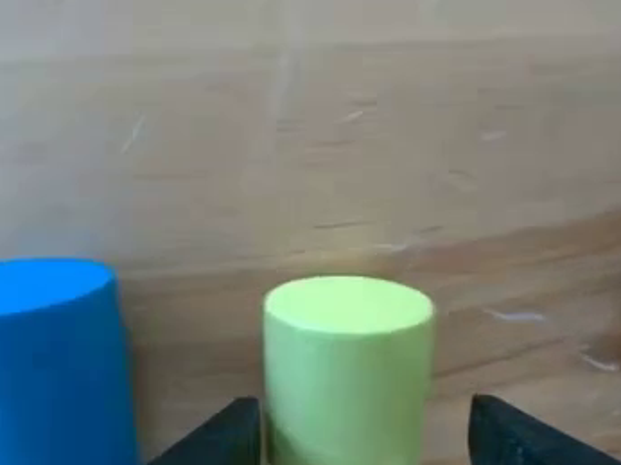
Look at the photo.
How far is the fingertip position from the blue wooden cylinder near (26, 392), in centimeters? No need to be exact. Just the number.
6
distance camera the light green wooden cylinder near (341, 444)
(Unit: centimeters) No need to be exact. Just the number.
10
